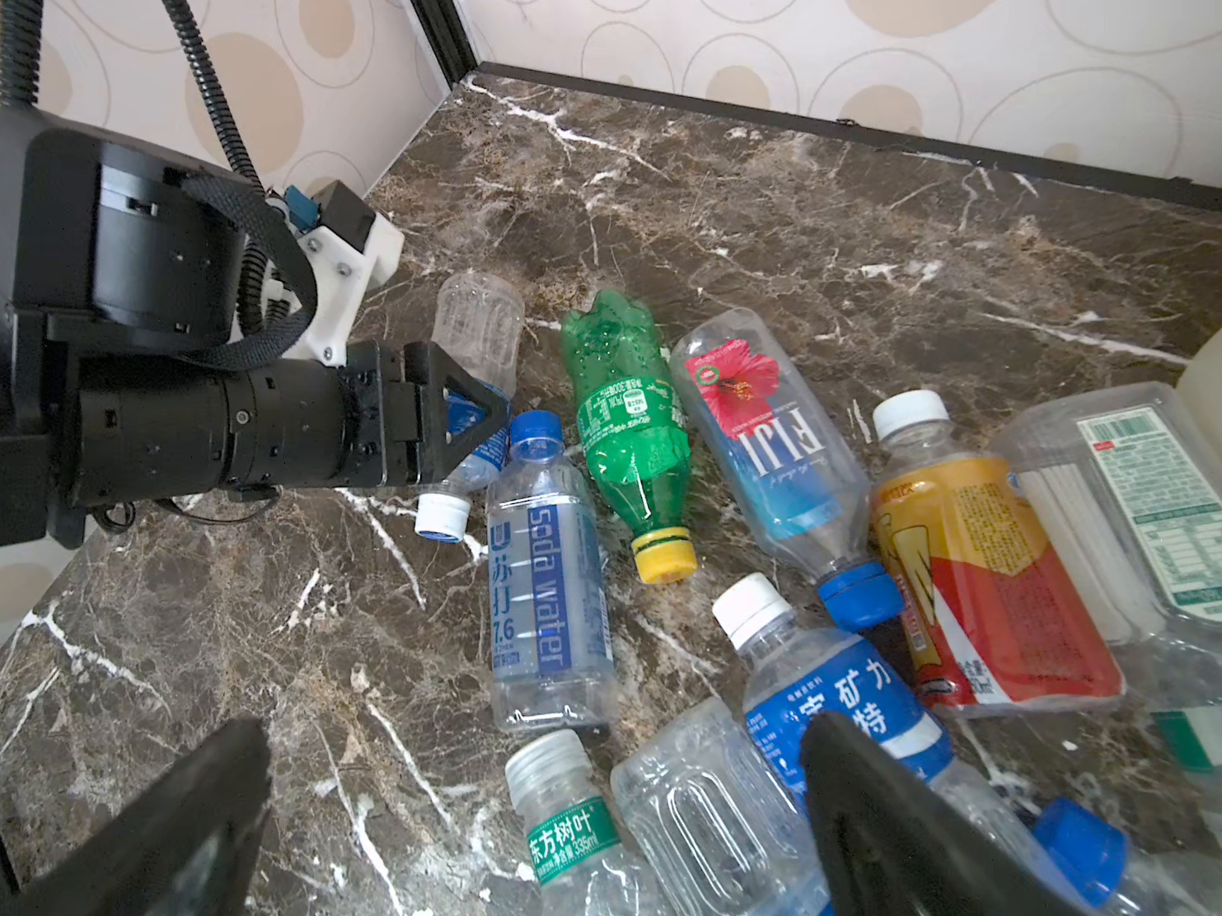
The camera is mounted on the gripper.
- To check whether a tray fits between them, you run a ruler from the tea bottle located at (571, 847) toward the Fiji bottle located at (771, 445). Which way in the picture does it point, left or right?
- right
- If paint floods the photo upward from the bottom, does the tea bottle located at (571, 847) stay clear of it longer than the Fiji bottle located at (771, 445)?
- no
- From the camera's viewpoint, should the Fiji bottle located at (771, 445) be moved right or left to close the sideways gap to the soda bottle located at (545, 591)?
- left
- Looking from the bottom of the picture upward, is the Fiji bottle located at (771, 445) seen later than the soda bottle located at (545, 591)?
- yes
